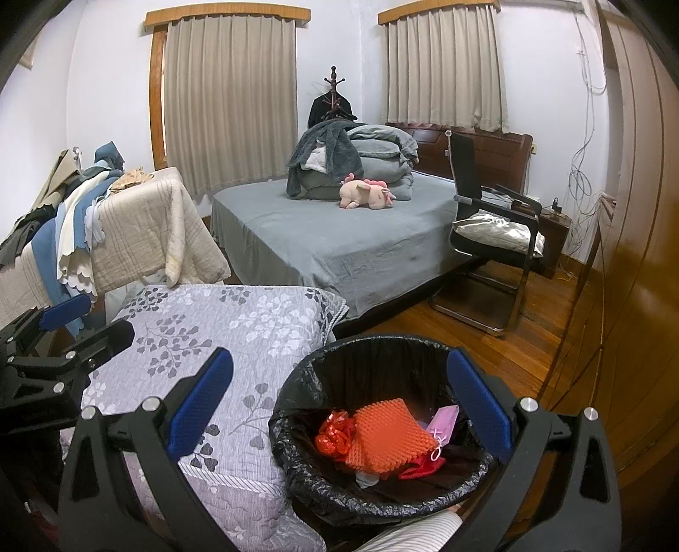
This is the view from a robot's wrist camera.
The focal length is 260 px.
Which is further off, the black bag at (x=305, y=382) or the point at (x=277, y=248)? point at (x=277, y=248)
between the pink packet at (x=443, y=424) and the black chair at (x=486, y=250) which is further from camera black chair
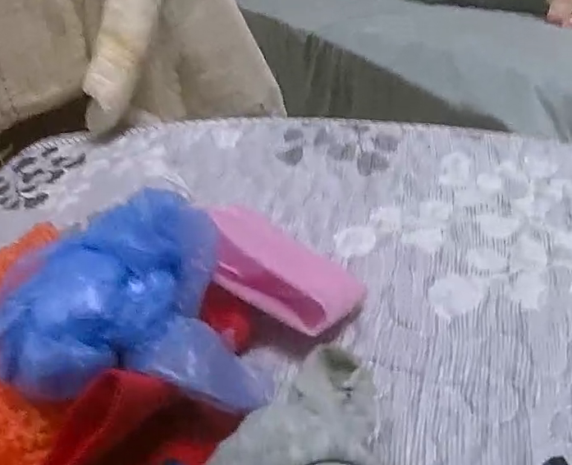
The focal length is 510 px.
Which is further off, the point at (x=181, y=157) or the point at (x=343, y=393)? point at (x=181, y=157)
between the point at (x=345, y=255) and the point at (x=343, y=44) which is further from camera point at (x=343, y=44)
